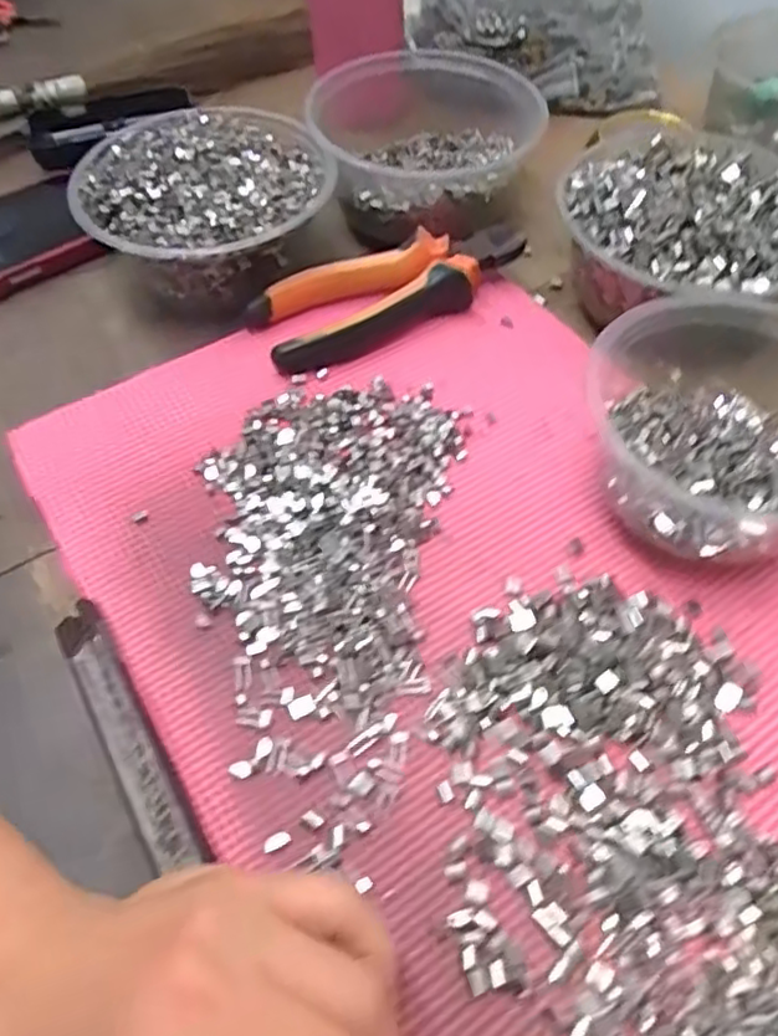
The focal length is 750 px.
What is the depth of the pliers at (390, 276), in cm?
39.2
